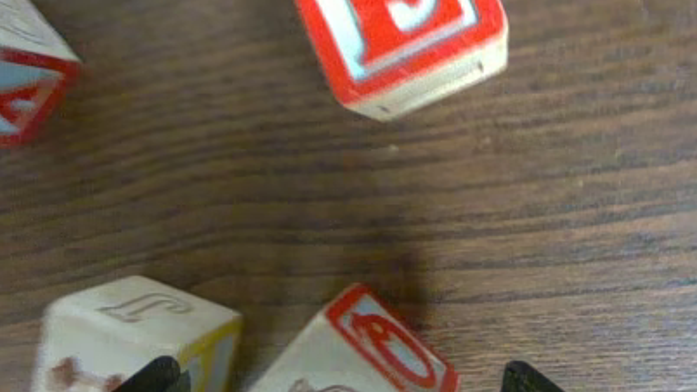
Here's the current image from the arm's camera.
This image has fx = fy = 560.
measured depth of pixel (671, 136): 11 centimeters.
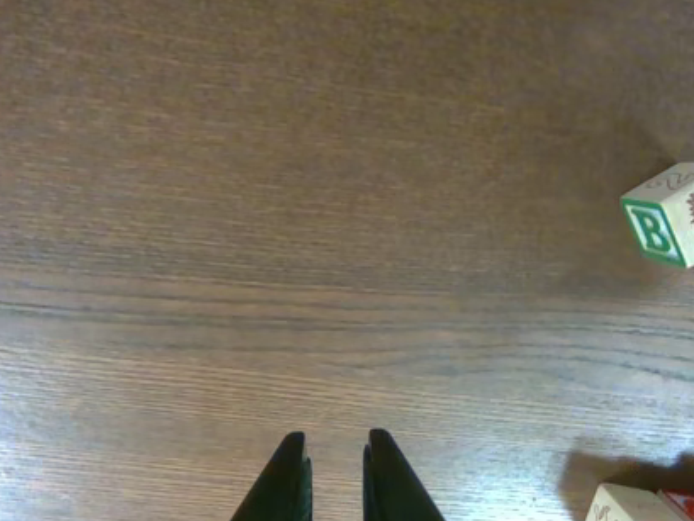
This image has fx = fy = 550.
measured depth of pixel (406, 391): 25 centimeters.
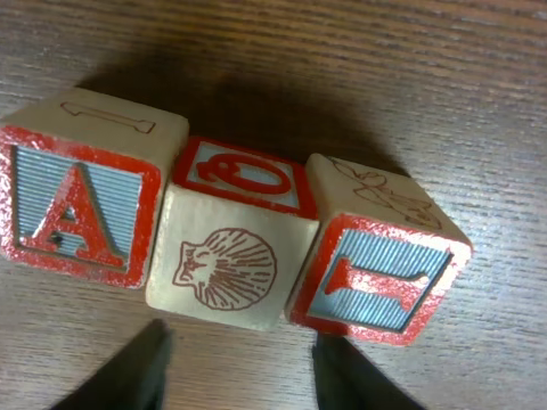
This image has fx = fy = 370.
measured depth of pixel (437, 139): 10 centimeters.
